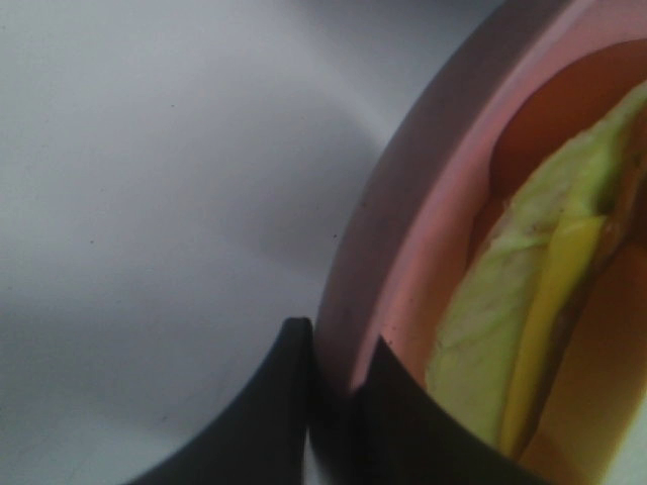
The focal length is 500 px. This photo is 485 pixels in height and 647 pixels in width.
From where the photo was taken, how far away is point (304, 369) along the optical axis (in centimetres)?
9.3

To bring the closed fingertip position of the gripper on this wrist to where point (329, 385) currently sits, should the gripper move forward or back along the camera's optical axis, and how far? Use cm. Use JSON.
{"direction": "back", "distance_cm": 3.2}

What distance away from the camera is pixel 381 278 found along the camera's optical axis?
8.0 centimetres

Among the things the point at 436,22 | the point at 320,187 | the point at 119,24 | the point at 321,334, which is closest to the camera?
the point at 321,334

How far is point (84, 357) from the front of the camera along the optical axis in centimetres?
22.3

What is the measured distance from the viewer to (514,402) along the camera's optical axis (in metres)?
0.123

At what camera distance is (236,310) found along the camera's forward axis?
27.2cm

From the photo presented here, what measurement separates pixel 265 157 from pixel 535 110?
0.165m

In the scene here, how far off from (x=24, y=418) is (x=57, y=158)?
4.35 inches

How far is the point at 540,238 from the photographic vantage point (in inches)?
4.40

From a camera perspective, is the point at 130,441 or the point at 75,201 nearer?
the point at 75,201

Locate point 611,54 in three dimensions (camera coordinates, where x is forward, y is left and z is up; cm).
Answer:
(11.7, -6.6, 3.9)

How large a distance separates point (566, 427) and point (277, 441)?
3.21 inches

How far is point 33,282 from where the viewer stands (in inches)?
7.91

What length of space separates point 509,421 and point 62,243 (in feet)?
0.572

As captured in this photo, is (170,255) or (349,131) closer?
(170,255)

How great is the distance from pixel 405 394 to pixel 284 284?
0.692 feet

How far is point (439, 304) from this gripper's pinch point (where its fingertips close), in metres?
0.030

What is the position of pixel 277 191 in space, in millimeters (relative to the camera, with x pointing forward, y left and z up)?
(269, 25, 17)

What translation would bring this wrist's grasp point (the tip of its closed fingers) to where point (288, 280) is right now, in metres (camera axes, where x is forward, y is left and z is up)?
(0.171, 0.020, -0.002)

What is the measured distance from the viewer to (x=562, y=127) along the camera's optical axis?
10.9 cm

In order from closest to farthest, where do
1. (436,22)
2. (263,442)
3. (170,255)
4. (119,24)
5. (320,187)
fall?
(263,442), (119,24), (170,255), (320,187), (436,22)

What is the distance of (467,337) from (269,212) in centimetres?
16.5

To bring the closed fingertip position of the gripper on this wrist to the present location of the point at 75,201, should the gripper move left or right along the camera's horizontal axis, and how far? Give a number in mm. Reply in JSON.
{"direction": "left", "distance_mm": 99}

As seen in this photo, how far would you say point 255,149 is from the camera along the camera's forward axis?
25.3cm

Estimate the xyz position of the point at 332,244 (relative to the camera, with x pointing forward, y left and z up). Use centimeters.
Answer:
(30.8, -0.5, -1.3)

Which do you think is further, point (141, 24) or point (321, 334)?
point (141, 24)
